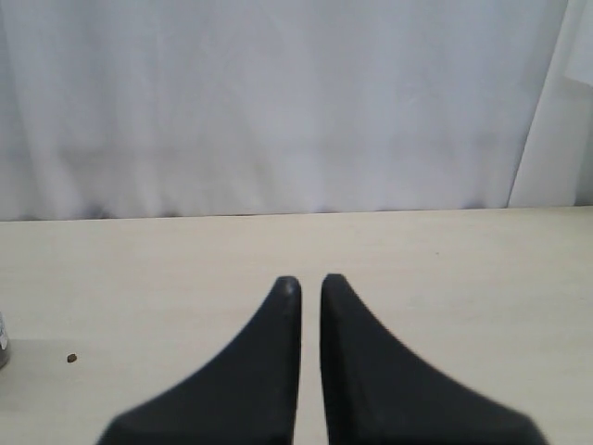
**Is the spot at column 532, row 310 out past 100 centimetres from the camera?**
no

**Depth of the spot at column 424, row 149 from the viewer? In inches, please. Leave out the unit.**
26.3

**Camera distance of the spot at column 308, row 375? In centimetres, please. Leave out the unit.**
40.3

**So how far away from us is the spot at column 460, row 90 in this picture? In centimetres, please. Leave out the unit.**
63.1

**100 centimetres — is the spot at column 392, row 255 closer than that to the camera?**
yes

